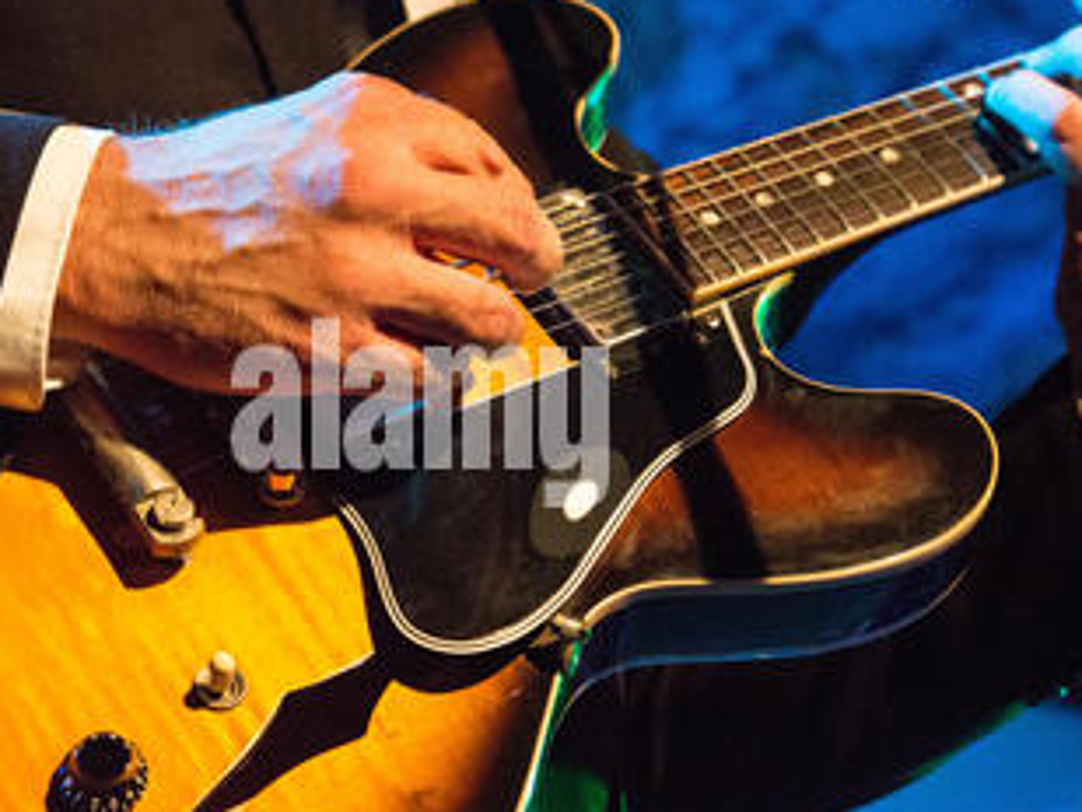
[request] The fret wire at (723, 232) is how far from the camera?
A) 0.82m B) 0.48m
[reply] B
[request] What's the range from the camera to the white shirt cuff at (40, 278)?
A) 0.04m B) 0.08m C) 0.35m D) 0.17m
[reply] C
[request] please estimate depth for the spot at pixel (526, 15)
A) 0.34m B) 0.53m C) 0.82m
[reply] B
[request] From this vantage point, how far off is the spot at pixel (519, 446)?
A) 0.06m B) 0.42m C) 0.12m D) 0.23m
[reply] B
